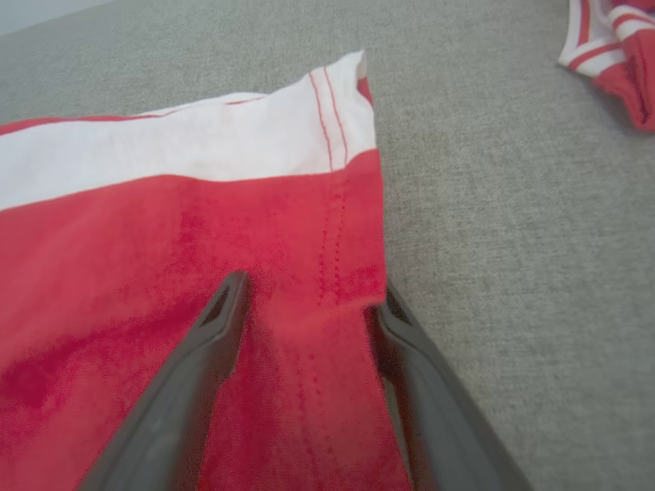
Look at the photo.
Pick the nearer of the spot at <577, 412> and the spot at <559, 233>.
Answer:
the spot at <577, 412>
If you measured from the camera, would the spot at <557, 350> or the spot at <550, 187> be closer?
Answer:
the spot at <557, 350>
Is it the spot at <540, 304> or the spot at <578, 61> that's closer to the camera?
Answer:
the spot at <540, 304>
